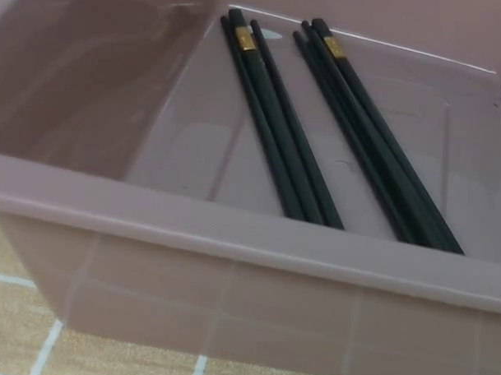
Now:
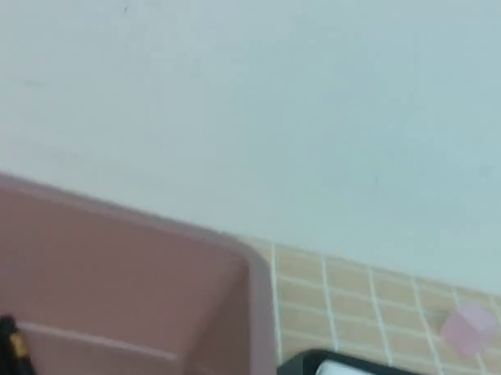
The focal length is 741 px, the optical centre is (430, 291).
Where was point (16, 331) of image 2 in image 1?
[329, 35]
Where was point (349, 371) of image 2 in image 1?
out of view
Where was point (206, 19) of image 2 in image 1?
out of view
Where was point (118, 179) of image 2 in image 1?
out of view
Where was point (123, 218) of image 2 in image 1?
out of view
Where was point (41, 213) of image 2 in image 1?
out of view
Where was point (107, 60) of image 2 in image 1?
out of view
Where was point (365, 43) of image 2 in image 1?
out of view
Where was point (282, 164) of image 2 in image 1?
out of view
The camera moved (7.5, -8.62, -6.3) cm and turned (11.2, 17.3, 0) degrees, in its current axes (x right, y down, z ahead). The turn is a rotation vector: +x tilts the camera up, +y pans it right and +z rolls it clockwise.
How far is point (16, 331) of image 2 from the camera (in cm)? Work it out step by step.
Match in image 1: (329, 35)
Lens distortion: small
Corrected for the turn = (329, 35) rotated by (-11.2, -17.3, 0) degrees = (94, 174)
Shift in y = 174 - 331 = -157 px
Pixels from centre = 174 - 291 = -117 px
Depth = (focal length * move down - pixels from centre * move ahead) / shift = (741 * (-8.62) - (-117) * (-6.3)) / (-157) = (-6387.42 - 737.1) / (-157) = -7124.52 / (-157) = 45.4 cm
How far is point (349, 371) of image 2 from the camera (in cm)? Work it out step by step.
Match in image 1: out of view, so can't triangulate
Depth ~ 55.5 cm
